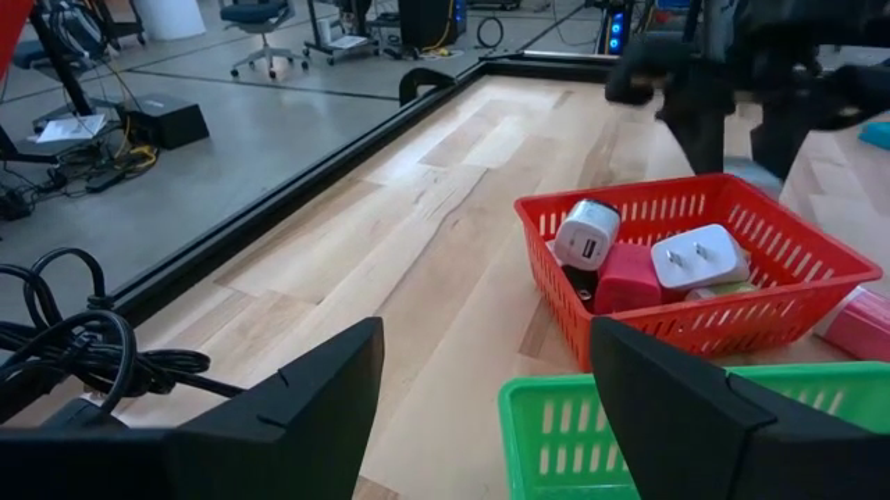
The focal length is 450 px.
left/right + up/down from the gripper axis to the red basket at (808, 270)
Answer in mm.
Right: 185 mm, down: 35 mm

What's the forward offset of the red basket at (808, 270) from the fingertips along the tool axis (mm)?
About 129 mm

